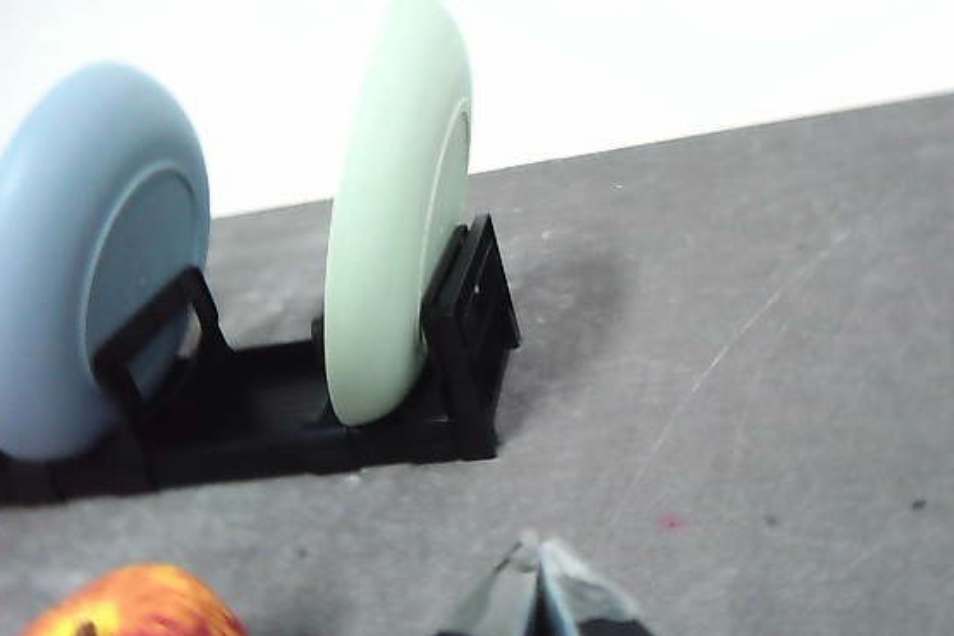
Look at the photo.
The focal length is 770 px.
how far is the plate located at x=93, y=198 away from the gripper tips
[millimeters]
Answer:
290mm
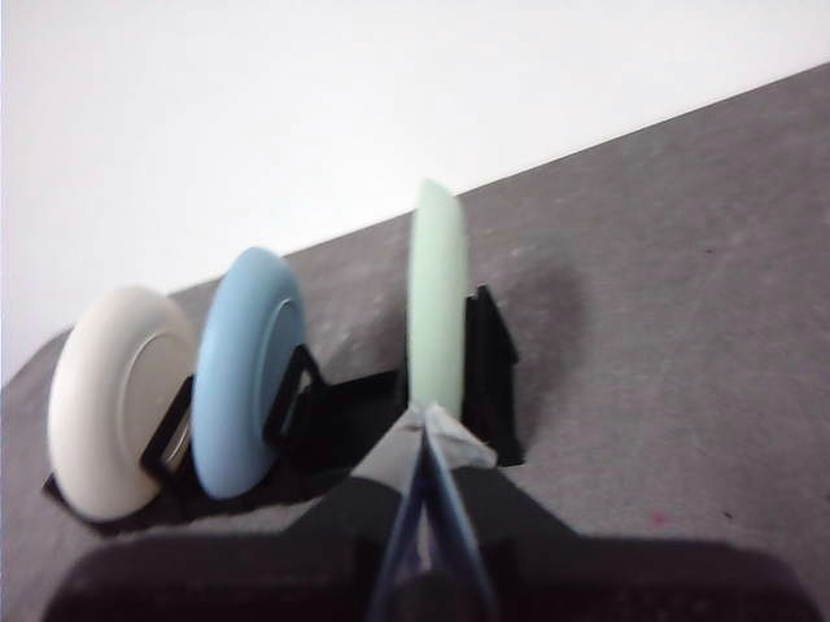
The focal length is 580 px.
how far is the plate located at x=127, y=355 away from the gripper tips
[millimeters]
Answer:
400mm
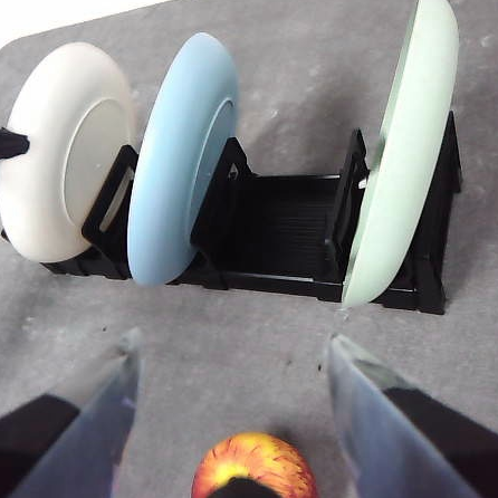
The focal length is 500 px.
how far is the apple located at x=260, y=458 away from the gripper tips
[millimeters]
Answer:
183mm
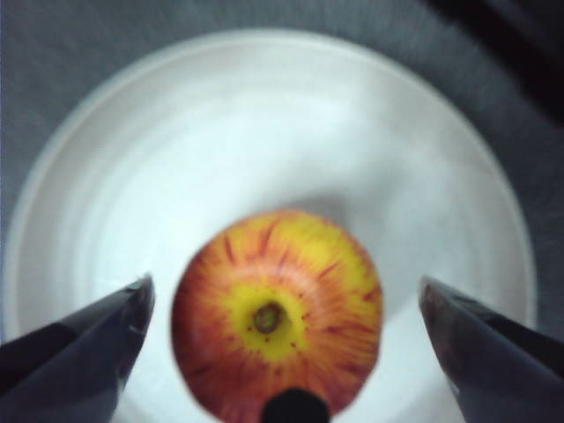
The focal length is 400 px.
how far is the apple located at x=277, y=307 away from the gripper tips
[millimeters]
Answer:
25mm
